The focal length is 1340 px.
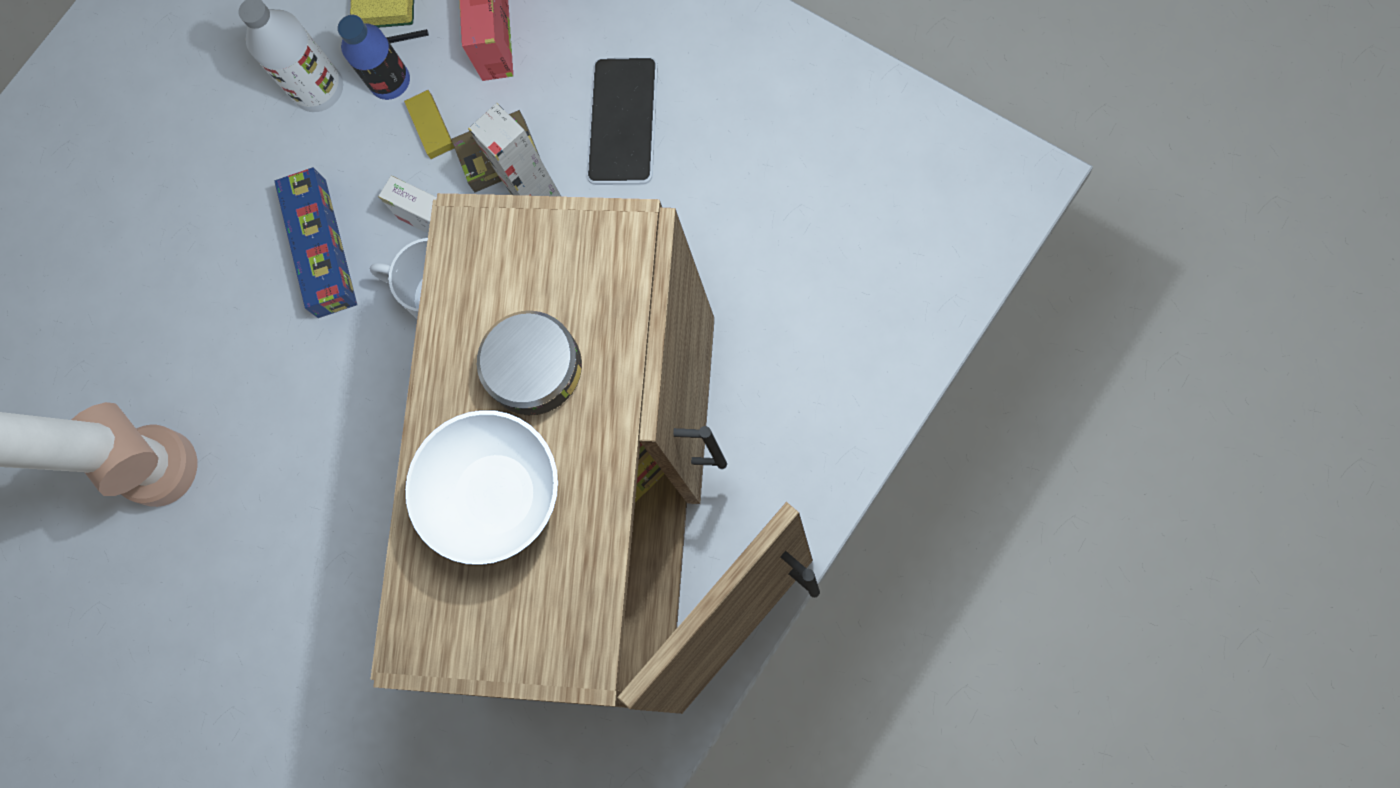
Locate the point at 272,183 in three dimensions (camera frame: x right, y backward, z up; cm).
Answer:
(-51.0, -160.4, 25.1)

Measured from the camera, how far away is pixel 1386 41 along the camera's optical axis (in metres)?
2.284

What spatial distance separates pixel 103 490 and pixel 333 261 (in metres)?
0.348

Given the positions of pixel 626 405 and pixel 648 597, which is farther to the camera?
pixel 648 597

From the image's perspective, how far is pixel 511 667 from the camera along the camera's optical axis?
1099 millimetres

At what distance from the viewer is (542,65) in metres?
1.601

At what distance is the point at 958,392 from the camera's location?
222.4cm

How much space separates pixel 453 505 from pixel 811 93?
2.282 ft

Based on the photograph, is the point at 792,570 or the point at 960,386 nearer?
the point at 792,570

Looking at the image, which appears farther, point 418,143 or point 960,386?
point 960,386

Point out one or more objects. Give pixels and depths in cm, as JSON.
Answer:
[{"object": "box", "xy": [512, 154], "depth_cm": 139.2}]

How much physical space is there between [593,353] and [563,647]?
249mm

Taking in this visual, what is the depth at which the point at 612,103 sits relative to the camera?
61.76 inches

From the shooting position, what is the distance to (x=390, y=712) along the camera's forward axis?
1435 mm

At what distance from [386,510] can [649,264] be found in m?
0.503

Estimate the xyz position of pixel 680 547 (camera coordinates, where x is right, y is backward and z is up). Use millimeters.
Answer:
(-21, -1430, -163)

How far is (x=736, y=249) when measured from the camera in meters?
1.516

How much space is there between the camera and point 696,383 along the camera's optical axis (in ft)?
4.497
